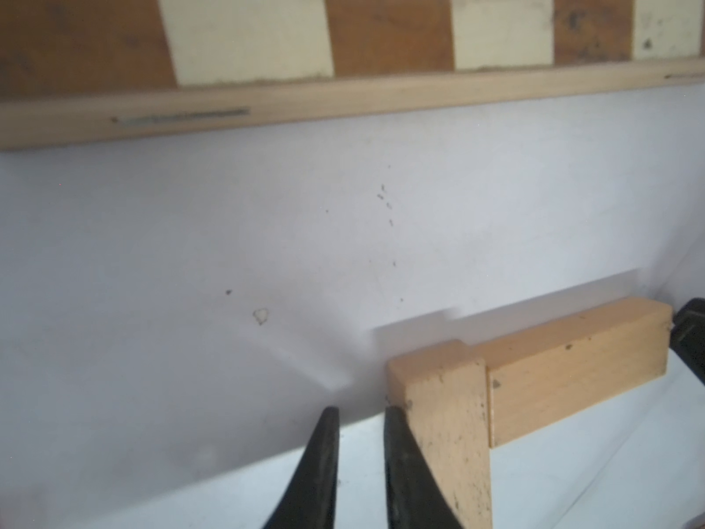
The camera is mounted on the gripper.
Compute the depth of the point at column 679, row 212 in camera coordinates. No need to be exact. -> 12 centimeters
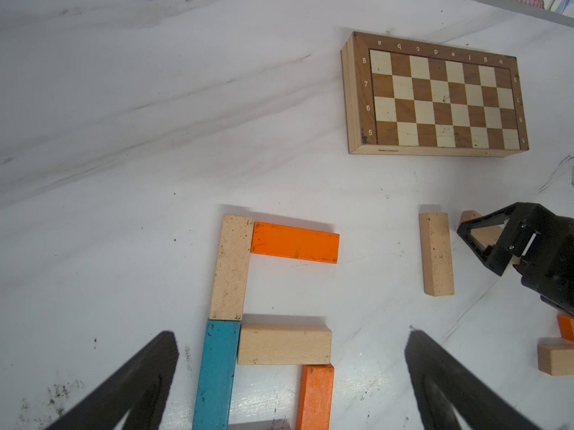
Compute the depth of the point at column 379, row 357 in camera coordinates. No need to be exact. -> 26 centimeters
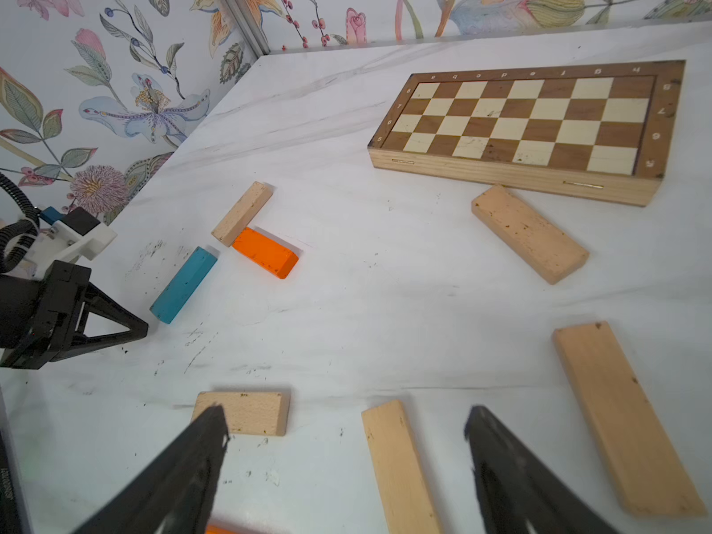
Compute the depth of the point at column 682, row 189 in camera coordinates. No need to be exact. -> 23 centimeters
